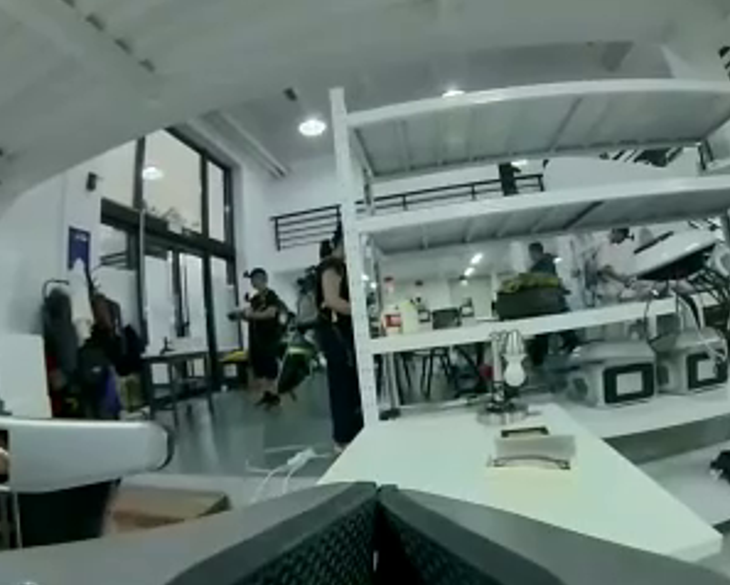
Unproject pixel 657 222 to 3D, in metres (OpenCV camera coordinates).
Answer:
(1.517, -0.370, 1.602)

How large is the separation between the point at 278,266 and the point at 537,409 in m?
5.756

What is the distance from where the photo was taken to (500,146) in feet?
5.377

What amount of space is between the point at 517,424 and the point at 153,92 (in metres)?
2.705

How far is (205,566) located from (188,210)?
6.347 meters

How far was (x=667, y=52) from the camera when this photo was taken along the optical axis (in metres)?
1.652

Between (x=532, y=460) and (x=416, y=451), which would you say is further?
(x=416, y=451)

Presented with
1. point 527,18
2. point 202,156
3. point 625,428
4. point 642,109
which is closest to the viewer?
point 625,428

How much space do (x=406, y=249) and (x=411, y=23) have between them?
1.356 meters

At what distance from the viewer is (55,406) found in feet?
8.572

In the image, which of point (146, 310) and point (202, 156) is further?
point (202, 156)

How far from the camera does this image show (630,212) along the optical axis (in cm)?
138.7

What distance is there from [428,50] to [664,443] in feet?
8.418

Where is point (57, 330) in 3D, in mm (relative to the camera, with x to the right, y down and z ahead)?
(-2645, 321, 2687)

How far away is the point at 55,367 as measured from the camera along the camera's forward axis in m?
2.631

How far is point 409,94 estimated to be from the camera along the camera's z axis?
4.662 meters

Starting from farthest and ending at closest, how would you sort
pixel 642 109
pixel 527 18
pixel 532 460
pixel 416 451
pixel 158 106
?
pixel 158 106 > pixel 527 18 > pixel 642 109 > pixel 416 451 > pixel 532 460

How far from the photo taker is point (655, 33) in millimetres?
1635

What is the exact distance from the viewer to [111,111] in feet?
7.047

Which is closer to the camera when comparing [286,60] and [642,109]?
[642,109]

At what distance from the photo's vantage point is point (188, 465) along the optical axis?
2.315m

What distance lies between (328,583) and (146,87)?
2772 mm

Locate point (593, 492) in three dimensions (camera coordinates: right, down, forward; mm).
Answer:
(353, 313, 477)
